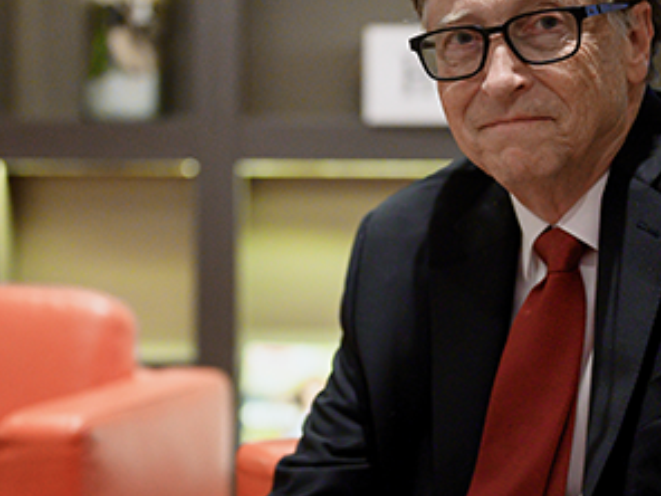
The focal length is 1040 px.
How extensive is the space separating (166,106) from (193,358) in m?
0.64

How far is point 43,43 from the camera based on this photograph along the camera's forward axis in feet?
8.84

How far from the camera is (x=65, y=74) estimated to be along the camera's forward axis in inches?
107

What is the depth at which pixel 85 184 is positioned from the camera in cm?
272

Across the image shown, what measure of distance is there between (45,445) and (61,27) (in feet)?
5.18

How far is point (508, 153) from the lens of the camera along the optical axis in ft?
3.62

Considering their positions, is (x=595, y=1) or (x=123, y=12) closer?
(x=595, y=1)

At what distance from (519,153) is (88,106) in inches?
66.0

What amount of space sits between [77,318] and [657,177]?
1166 mm

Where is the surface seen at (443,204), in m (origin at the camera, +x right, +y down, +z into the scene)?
(0.14, -0.05, 1.27)

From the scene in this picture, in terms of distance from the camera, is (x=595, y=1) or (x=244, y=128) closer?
(x=595, y=1)

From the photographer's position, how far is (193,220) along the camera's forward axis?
2.75 metres

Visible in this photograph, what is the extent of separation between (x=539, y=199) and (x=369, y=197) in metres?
1.59

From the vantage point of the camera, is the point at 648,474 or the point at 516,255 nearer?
the point at 648,474

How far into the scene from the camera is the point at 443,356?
46.1 inches

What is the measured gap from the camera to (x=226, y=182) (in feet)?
7.81

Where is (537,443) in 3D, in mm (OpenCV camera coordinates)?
(215, 204, 1078)

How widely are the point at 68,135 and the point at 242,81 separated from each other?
42 cm

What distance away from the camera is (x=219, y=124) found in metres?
2.38

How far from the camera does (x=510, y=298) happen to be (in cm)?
119

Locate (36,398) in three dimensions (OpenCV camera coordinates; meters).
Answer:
(-0.53, 0.27, 1.87)

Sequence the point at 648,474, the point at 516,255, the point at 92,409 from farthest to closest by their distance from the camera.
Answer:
the point at 92,409 > the point at 516,255 > the point at 648,474

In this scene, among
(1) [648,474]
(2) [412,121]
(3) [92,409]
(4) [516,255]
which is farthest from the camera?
(2) [412,121]
